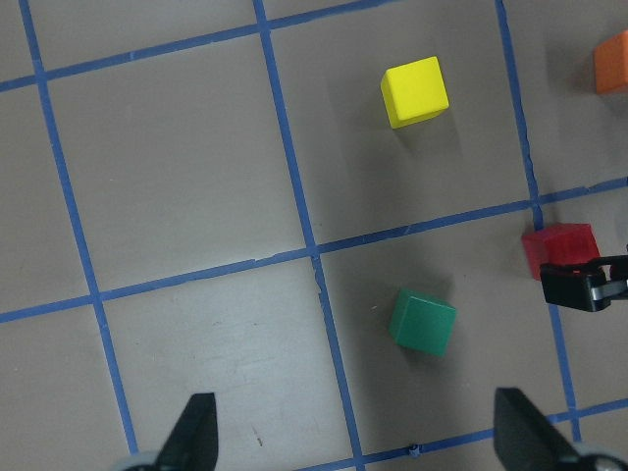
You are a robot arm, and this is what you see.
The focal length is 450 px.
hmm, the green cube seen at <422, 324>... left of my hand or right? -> right
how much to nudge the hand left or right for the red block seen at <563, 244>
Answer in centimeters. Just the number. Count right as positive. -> 22.5
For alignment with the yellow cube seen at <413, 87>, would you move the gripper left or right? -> right
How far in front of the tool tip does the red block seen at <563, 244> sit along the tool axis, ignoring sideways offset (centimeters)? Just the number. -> 27.9
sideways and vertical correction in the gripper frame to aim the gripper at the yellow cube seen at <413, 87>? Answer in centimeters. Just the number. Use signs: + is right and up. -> 7.9, 16.9
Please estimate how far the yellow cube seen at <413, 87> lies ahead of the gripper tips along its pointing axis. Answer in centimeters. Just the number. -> 28.5
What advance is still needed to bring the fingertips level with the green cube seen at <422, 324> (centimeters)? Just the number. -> 27.6
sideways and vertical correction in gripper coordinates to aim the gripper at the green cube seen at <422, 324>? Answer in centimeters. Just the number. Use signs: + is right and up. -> 9.0, -5.7
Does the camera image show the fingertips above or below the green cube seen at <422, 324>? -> below
